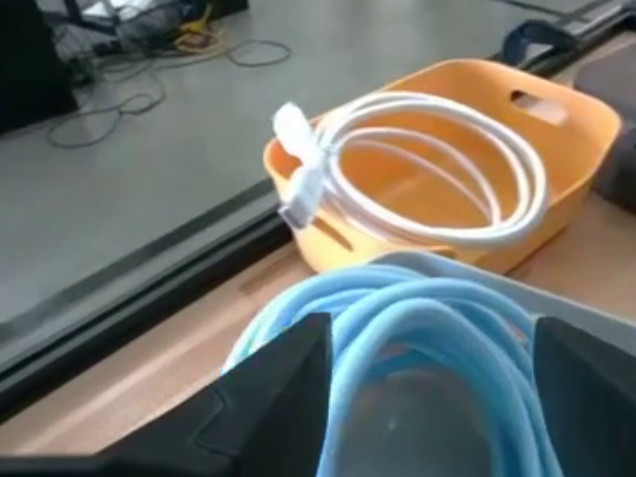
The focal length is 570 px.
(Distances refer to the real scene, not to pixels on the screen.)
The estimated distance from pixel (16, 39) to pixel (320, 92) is 45 in.
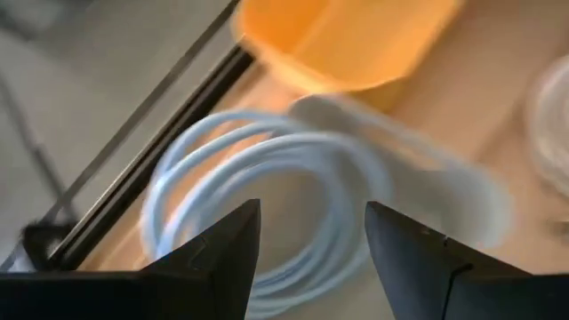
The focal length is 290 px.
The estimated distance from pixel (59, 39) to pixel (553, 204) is 106 in.
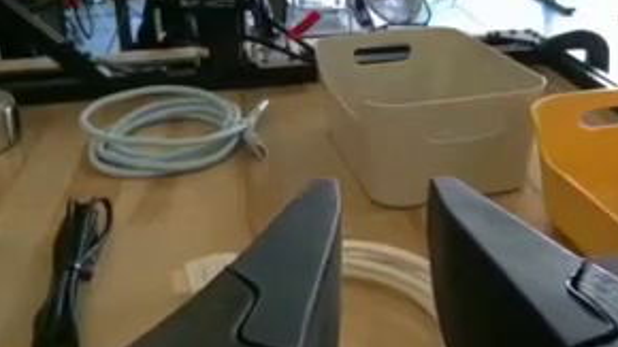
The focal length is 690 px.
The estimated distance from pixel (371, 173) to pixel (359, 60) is 6 in.
